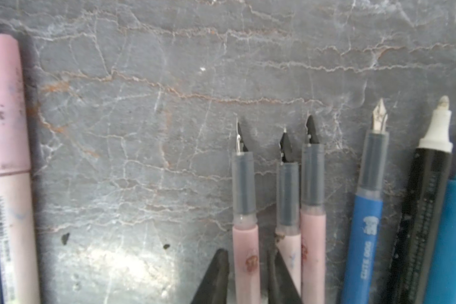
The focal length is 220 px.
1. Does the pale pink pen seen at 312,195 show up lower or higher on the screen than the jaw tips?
higher
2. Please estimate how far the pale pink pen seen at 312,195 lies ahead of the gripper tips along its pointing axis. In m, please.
0.021
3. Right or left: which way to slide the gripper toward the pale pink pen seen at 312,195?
right
